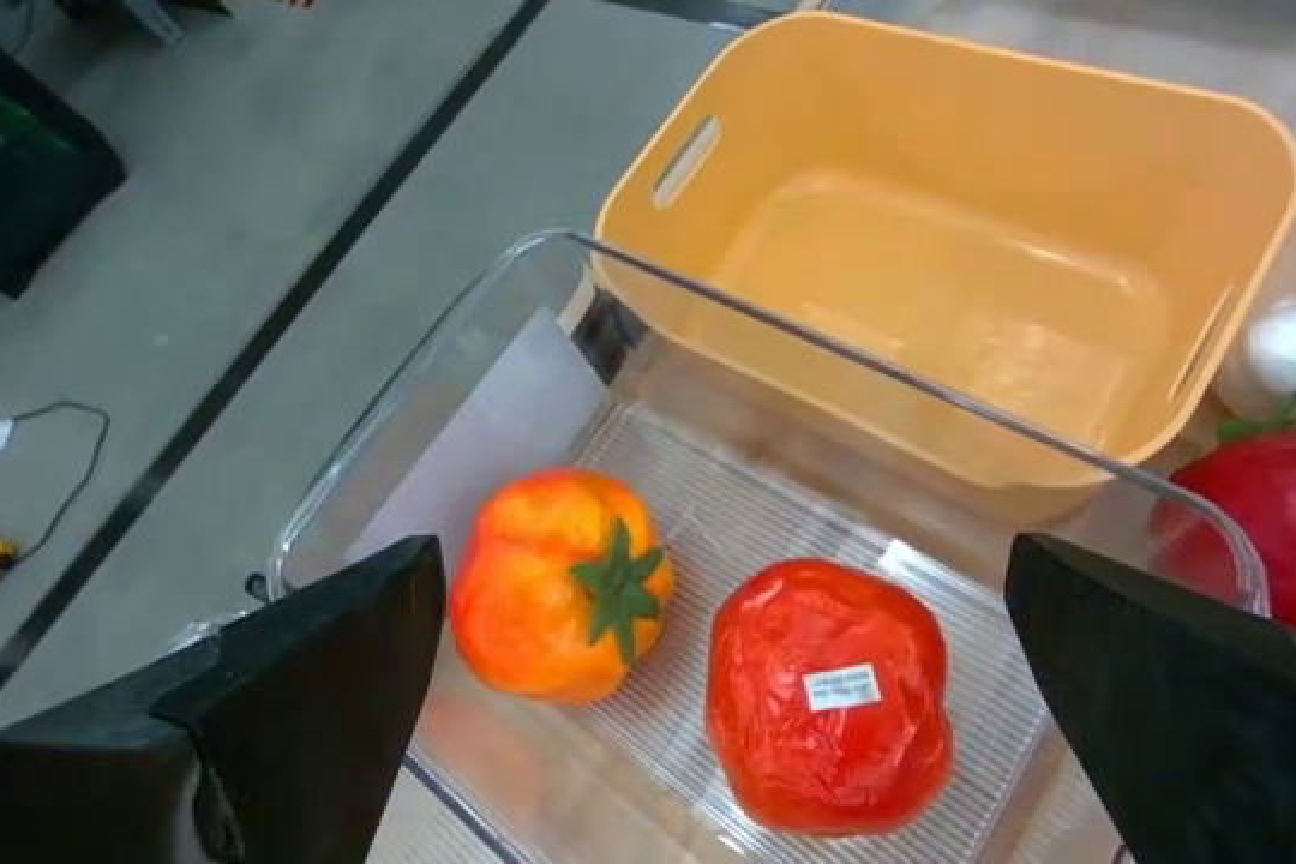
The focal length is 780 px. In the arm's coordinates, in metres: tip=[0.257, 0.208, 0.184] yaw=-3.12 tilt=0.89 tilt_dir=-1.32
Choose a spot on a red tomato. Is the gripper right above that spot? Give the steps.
Red tomato: at (829, 692)
Spot straight below the gripper: (817, 718)
Offset right in the image ≈ 0.004 m
Offset up in the image ≈ 0.007 m
Image right, in the arm's axes = (cos(yaw), sin(yaw)) = (cos(-3.12), sin(-3.12)) = (-1.000, -0.022)
Image up, in the arm's axes = (-sin(yaw), cos(yaw)) = (0.022, -1.000)
Move = offset right × image right + offset up × image up = 0.004 × (-1.000, -0.022) + 0.007 × (0.022, -1.000) = (-0.004, -0.007) m
New position = tip + move = (0.257, 0.208) + (-0.004, -0.007) = (0.253, 0.201) m
Distance to move = √((-0.004)² + (-0.007)²) = 0.008 m
Lined up (within 0.02 m)? 0.008 < 0.02, so yes
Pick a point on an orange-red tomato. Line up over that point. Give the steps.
Orange-red tomato: at (560, 584)
Spot straight below the gripper: (817, 718)
Offset right in the image ≈ -0.075 m
Offset up in the image ≈ 0.044 m
Image right, in the arm's axes = (cos(yaw), sin(yaw)) = (cos(-3.12), sin(-3.12)) = (-1.000, -0.022)
Image up, in the arm's axes = (-sin(yaw), cos(yaw)) = (0.022, -1.000)
Move = offset right × image right + offset up × image up = -0.075 × (-1.000, -0.022) + 0.044 × (0.022, -1.000) = (0.076, -0.042) m
New position = tip + move = (0.257, 0.208) + (0.076, -0.042) = (0.333, 0.166) m
Distance to move = √(0.076² + (-0.042)²) = 0.087 m
Already lined up (within 0.02 m)? 0.087 ≥ 0.02, so no
